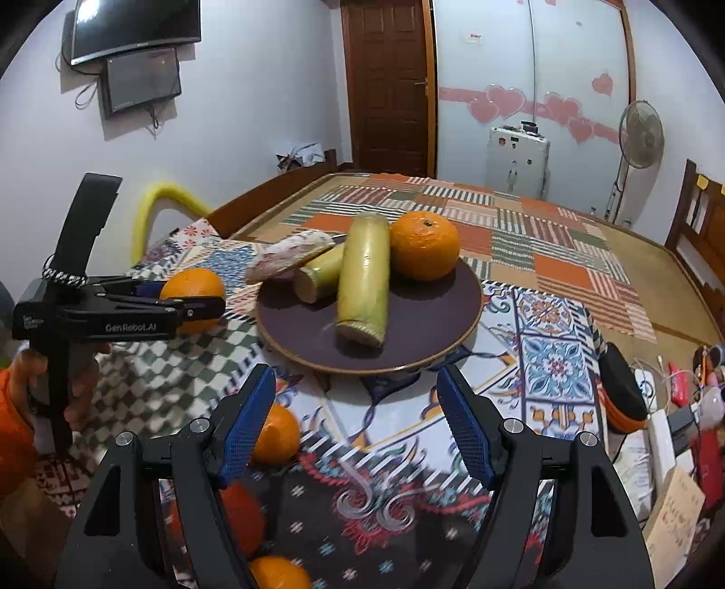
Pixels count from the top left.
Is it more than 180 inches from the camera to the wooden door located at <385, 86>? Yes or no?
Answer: No
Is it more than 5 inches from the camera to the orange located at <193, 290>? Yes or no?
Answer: Yes
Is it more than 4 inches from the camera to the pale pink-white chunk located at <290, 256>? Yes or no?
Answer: Yes
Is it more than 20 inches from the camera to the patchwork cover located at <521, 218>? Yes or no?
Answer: Yes
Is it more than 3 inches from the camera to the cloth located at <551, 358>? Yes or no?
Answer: Yes
